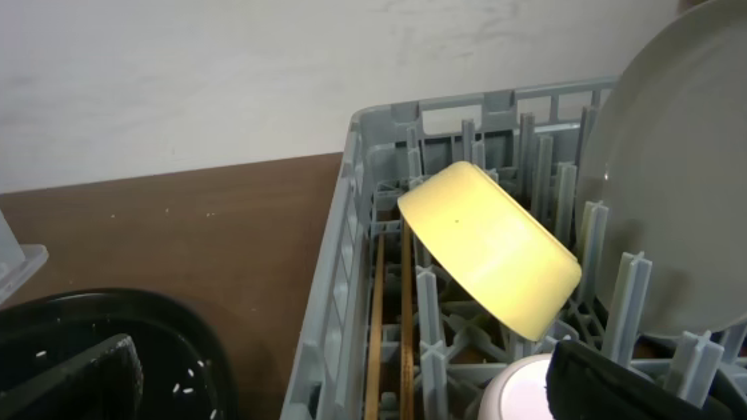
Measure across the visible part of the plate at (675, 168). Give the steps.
Actual size ≈ 19.5 cm
Opposite edges: (674, 21), (674, 335)
Size in pixels = 335 - 21 = 314 px
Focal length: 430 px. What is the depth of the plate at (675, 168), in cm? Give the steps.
Depth = focal length · actual size / size in pixels = 430 · 19.5 / 314 = 26.7 cm
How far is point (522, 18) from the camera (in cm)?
53.1
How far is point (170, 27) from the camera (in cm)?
56.9
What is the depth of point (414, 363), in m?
0.281
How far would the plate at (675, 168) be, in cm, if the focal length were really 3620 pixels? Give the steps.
Depth = focal length · actual size / size in pixels = 3620 · 19.5 / 314 = 224.8 cm
